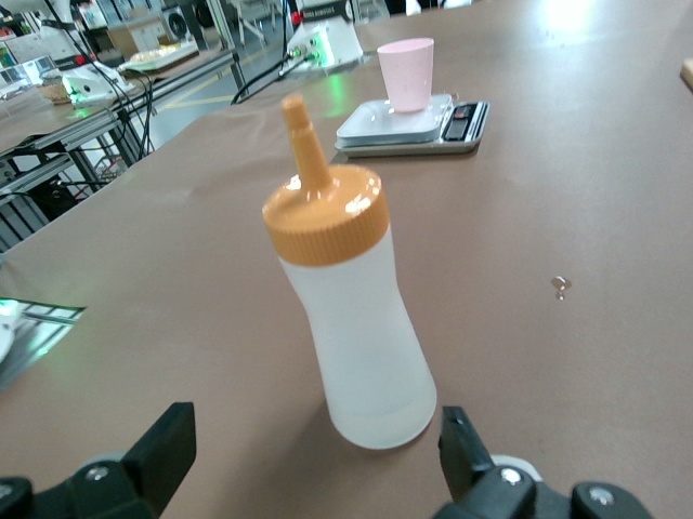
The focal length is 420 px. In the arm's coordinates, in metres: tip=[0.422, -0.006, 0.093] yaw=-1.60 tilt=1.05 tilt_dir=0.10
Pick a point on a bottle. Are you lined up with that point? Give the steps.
Bottle: at (328, 216)
Going straight down, the gripper lands at: (370, 514)
Gap right in the image ≈ 0.018 m (measured parallel to the ground, though from here the point appears left of the landing spot)
Gap up in the image ≈ 0.045 m
Image right, in the arm's axes = (cos(yaw), sin(yaw)) = (cos(-1.60), sin(-1.60)) = (-0.029, -1.000)
Image up, in the arm's axes = (-sin(yaw), cos(yaw)) = (1.000, -0.029)
Move = gap right · image right + gap up · image up = 0.018 · (-0.029, -1.000) + 0.045 · (1.000, -0.029) = (0.044, -0.019) m
Goal = tip + move = (0.422, -0.006) + (0.044, -0.019) = (0.466, -0.025) m
Distance to move = √(0.044² + (-0.019)²) = 0.048 m
Lined up (within 0.02 m)? 0.048 ≥ 0.02, so no
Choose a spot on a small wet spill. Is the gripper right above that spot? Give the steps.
Small wet spill: at (561, 283)
Going straight down, the gripper lands at: (370, 514)
Gap right in the image ≈ 0.160 m
Gap up in the image ≈ 0.153 m
Image right, in the arm's axes = (cos(yaw), sin(yaw)) = (cos(-1.60), sin(-1.60)) = (-0.029, -1.000)
Image up, in the arm's axes = (-sin(yaw), cos(yaw)) = (1.000, -0.029)
Move = gap right · image right + gap up · image up = 0.160 · (-0.029, -1.000) + 0.153 · (1.000, -0.029) = (0.148, -0.164) m
Goal = tip + move = (0.422, -0.006) + (0.148, -0.164) = (0.570, -0.170) m
Distance to move = √(0.148² + (-0.164)²) = 0.221 m
Lined up (within 0.02 m)? 0.221 ≥ 0.02, so no
